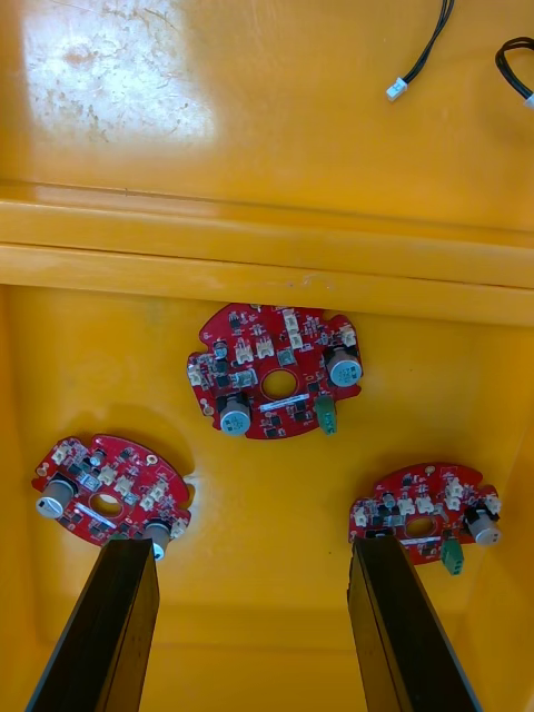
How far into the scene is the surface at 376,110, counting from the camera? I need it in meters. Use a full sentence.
From the lens, the surface at 376,110 is about 0.204 meters away.
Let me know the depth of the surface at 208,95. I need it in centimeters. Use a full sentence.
The surface at 208,95 appears at a camera distance of 20.0 centimeters.
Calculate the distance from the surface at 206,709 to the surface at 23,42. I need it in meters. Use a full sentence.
The direct distance between the surface at 206,709 and the surface at 23,42 works out to 0.399 meters.
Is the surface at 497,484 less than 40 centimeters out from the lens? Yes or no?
Yes
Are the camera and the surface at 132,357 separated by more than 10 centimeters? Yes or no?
Yes
